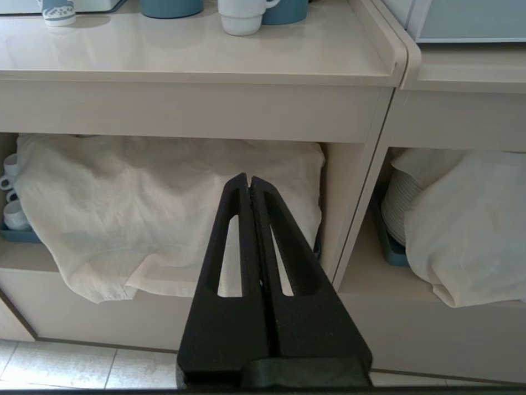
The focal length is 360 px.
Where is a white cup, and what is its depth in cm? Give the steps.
Pixel: (14, 216)
Edge pixels: (8, 203), (19, 230)
Apparent span = sqrt((19 - 8)^2 + (230 - 203)^2) = 29 px
Physical span ≈ 7.2 cm
Distance from the camera = focal length * physical span / apparent span = 360 * 7.2 / 29 = 89.4 cm
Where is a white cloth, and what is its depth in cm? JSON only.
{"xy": [120, 193], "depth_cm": 79.2}
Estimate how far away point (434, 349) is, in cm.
90.8
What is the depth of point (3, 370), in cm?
108.2
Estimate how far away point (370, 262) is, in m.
0.84
